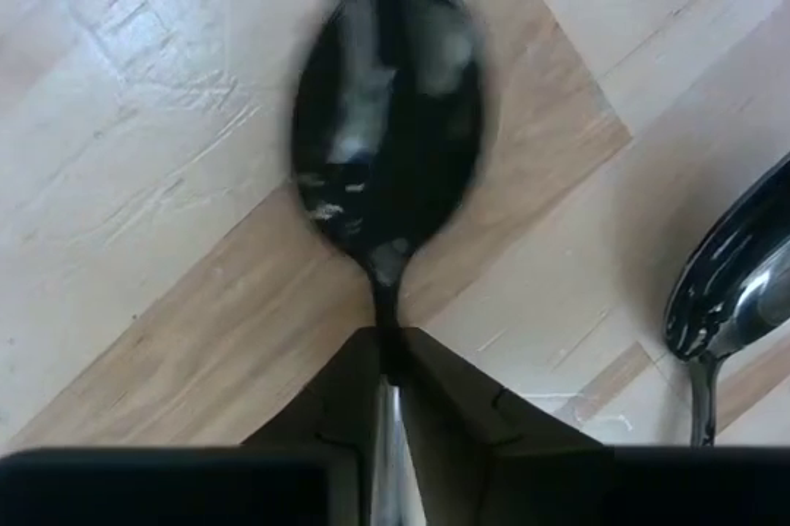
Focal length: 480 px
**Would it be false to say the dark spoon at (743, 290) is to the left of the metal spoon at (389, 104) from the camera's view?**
yes

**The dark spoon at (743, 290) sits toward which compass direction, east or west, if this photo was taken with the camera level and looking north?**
east

